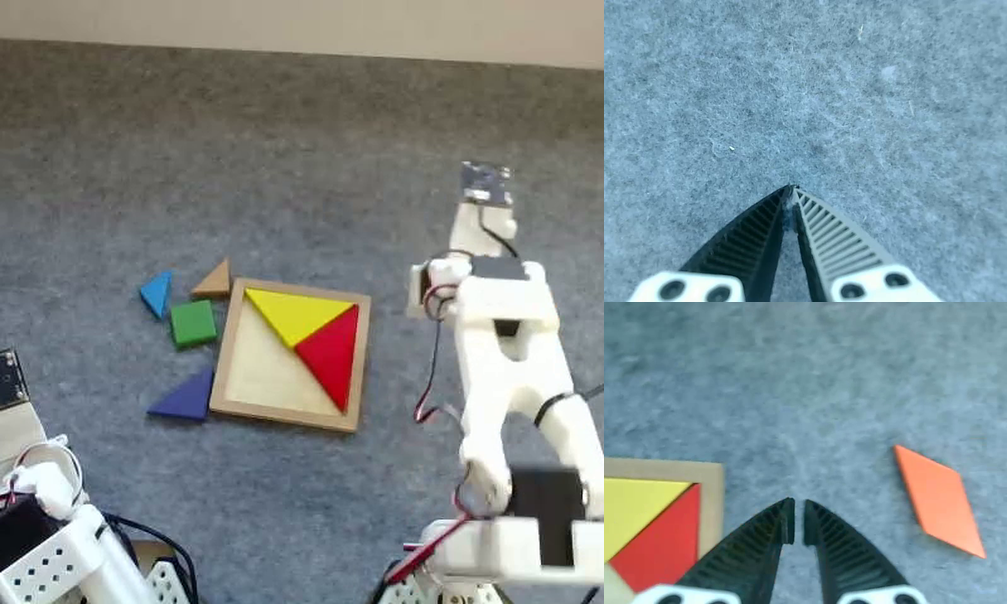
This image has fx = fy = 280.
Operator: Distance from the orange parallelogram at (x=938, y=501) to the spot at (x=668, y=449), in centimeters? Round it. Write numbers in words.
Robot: Fifteen centimetres
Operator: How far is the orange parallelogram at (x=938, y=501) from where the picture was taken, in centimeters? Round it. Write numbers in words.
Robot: Fifteen centimetres
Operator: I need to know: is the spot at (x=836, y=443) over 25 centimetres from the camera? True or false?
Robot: False
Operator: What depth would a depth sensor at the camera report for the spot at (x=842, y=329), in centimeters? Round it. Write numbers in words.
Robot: Fifteen centimetres
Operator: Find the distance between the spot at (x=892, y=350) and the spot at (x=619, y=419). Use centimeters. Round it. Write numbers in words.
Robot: Sixteen centimetres
